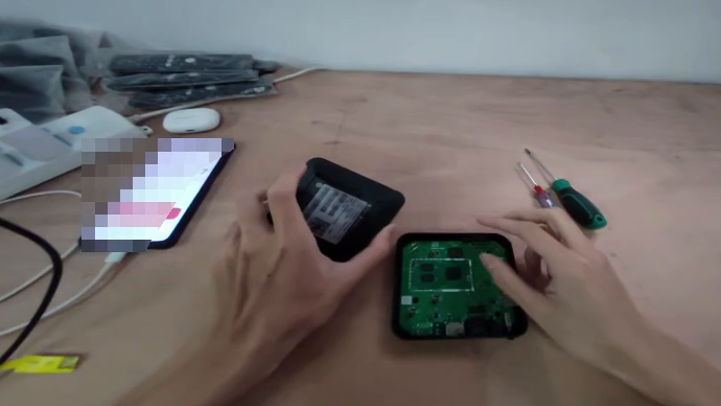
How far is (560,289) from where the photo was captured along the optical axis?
0.756 feet

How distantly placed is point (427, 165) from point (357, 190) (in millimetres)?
123

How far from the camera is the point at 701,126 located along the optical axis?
39.0cm

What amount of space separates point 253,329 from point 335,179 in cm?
15.0

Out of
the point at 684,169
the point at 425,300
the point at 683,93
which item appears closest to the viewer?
the point at 425,300

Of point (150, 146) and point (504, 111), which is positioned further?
point (150, 146)

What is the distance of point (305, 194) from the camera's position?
325 mm

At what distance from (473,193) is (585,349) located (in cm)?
20.1

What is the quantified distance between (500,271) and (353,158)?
23.7 cm

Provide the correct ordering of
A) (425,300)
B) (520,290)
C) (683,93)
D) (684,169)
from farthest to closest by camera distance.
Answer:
(683,93) → (684,169) → (425,300) → (520,290)

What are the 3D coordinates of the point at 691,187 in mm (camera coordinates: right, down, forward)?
(415, -17, 337)

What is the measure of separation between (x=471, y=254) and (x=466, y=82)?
14.29 inches

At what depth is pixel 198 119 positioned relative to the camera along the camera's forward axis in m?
0.437

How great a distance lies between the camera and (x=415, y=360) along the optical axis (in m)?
0.289

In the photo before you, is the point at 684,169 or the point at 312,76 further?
the point at 312,76

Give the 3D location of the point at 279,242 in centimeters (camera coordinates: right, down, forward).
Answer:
(-5.4, 3.5, 26.6)

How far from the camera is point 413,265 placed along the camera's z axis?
0.322m

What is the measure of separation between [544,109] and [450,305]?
37.9 cm

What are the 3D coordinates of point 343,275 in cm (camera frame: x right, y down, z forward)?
(-1.0, 7.1, 28.3)

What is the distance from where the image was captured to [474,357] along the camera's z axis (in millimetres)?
281

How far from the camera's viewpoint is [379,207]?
30.6cm

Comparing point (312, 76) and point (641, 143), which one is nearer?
point (641, 143)

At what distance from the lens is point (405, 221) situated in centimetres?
34.6
